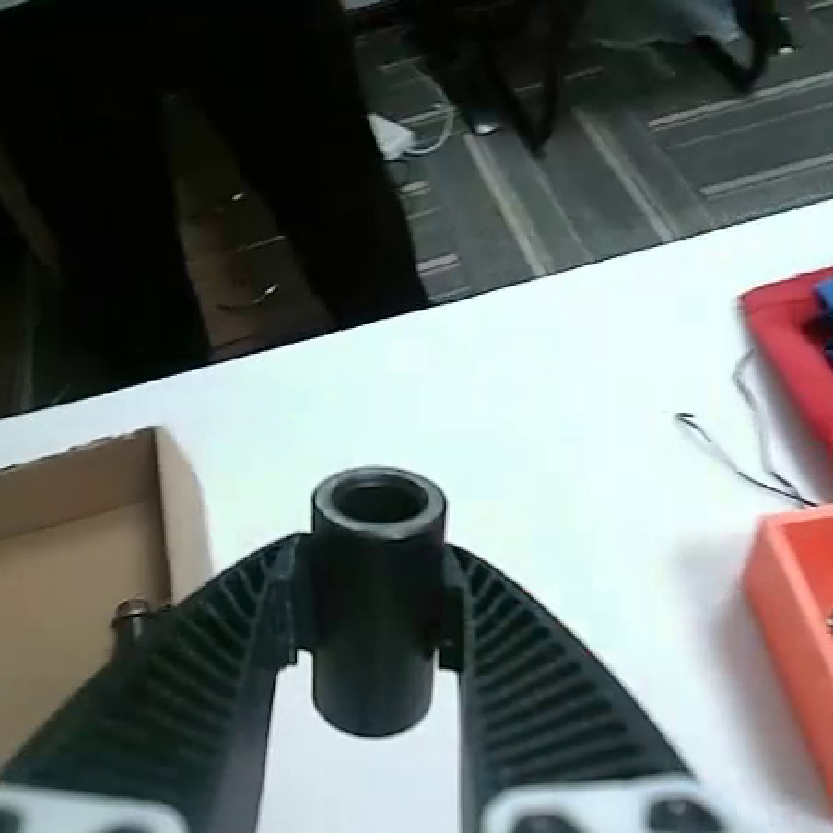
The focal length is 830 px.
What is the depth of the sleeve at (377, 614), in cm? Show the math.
Physical span ≈ 4.6 cm
Endpoints: (372, 738), (383, 469)
Span in the image = √((383 - 372)² + (738 - 469)²) = 269 px
Depth = focal length · physical span / span in the image = 830 · 4.6 / 269 = 14.2 cm
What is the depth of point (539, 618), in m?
0.116
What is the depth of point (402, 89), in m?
1.718
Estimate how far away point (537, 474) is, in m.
0.394
